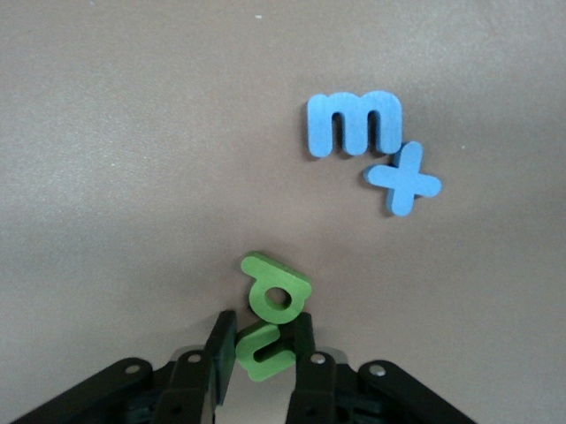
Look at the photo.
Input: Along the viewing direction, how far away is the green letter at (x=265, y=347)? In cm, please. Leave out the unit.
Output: 15.8
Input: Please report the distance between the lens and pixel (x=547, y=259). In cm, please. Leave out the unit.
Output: 15.1
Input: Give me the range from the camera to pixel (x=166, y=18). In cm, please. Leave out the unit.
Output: 13.2
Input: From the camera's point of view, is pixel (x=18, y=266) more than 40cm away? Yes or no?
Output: no
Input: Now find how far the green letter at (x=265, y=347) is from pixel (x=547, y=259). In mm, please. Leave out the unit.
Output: 132
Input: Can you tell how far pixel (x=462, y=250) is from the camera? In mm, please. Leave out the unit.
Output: 150
